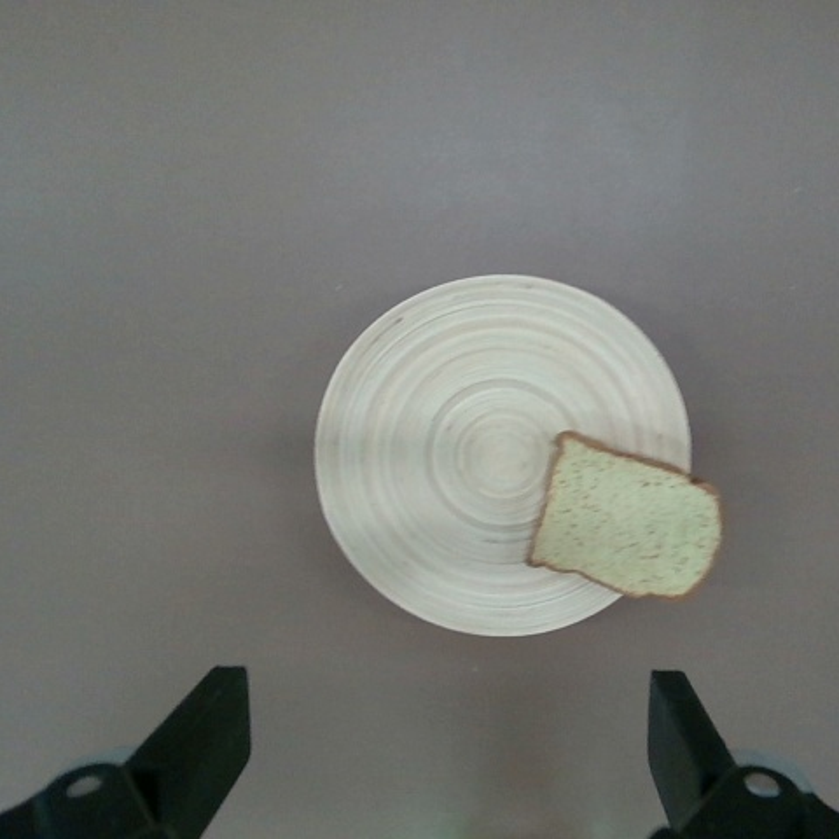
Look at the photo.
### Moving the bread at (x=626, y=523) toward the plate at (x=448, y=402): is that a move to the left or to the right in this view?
Left

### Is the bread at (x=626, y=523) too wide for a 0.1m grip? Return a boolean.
True

